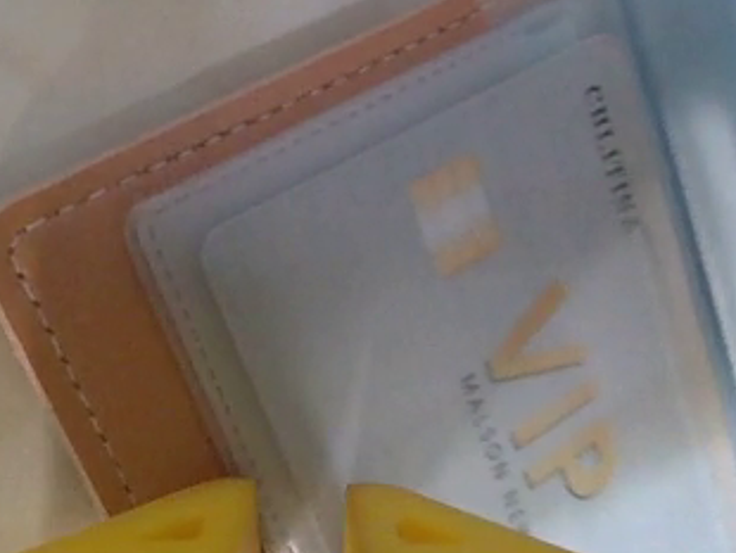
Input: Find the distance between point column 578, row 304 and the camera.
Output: 4.3 in
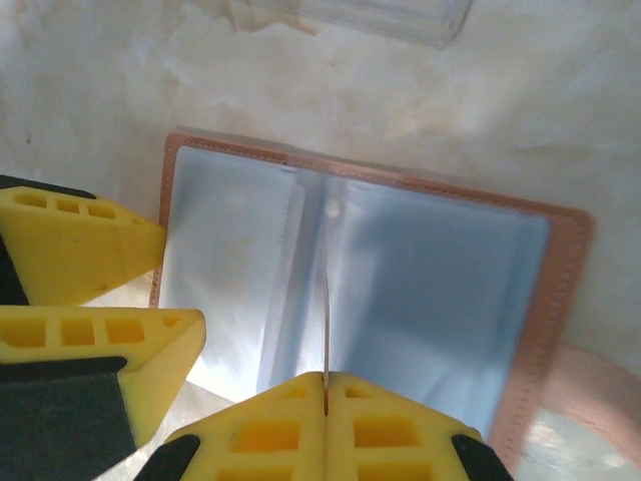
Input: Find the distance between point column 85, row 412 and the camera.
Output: 3.8 in
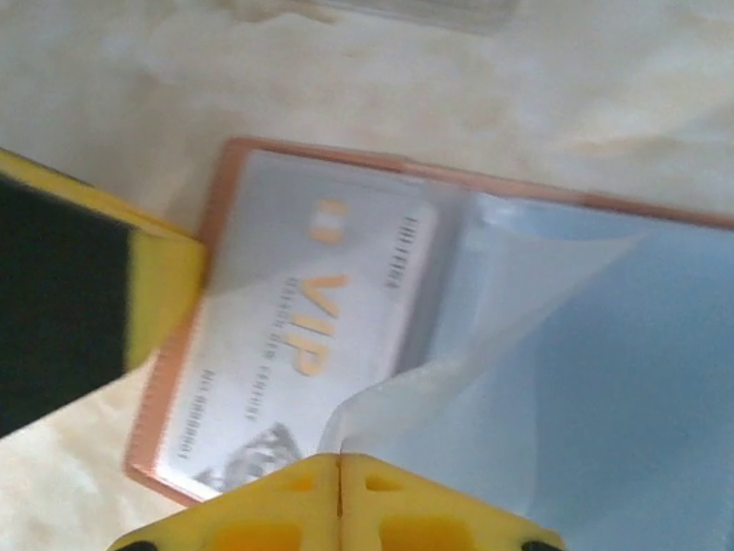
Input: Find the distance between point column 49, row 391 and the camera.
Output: 4.7 in
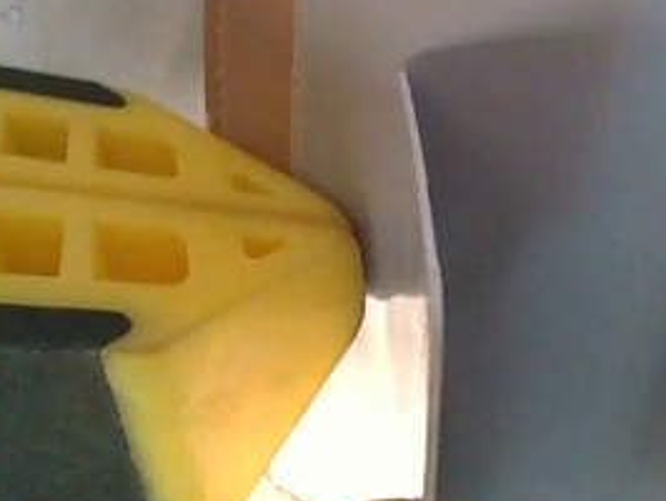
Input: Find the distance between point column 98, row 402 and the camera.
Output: 3.8 in
